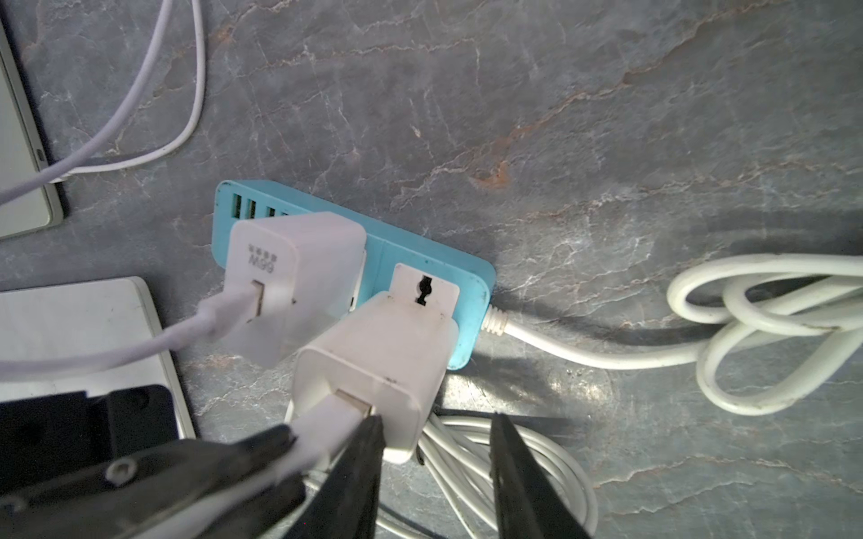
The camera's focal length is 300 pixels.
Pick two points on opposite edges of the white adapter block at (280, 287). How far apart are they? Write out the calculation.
True size ≈ 5.0 cm
Edges: (224, 281), (352, 295)
Size in the image = sqrt((352 - 224)^2 + (295 - 281)^2) = 129 px
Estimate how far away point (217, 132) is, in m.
0.188
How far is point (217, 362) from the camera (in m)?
0.229
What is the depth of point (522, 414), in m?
0.175
